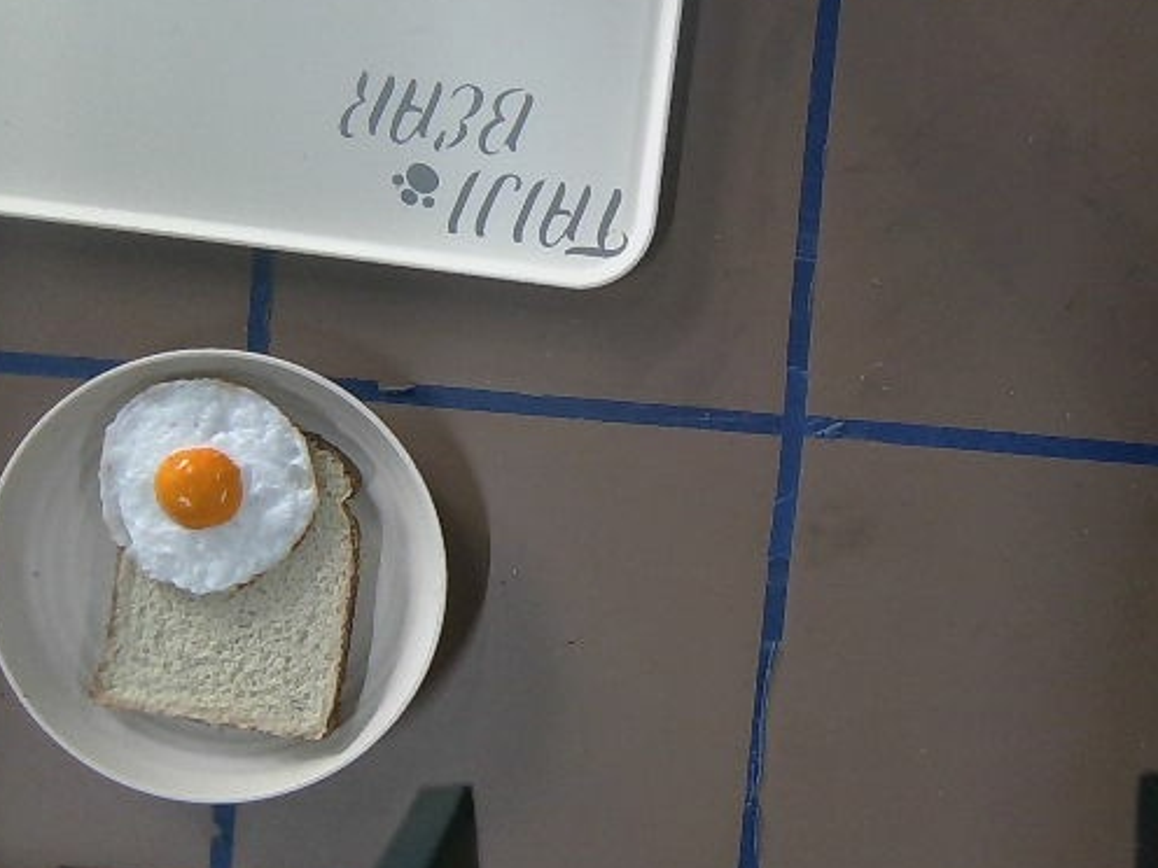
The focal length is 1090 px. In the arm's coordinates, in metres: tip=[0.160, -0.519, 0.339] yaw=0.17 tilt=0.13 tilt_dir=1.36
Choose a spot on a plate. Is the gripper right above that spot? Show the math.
Plate: at (47, 558)
Going straight down, the gripper lands at: (715, 544)
Gap right in the picture: about -0.294 m
Gap up in the picture: about 0.004 m
Picture right, in the arm's axes = (cos(yaw), sin(yaw)) = (cos(0.17), sin(0.17)) = (0.986, 0.169)
Picture up, in the arm's axes = (-sin(yaw), cos(yaw)) = (-0.169, 0.986)
Move = gap right * picture right + gap up * picture up = -0.294 * (0.986, 0.169) + 0.004 * (-0.169, 0.986) = (-0.291, -0.046) m
New position = tip + move = (0.160, -0.519) + (-0.291, -0.046) = (-0.131, -0.565) m
Length of the move = sqrt((-0.291)^2 + (-0.046)^2) = 0.295 m
Lined up (within 0.02 m)? 0.295 >= 0.02, so no
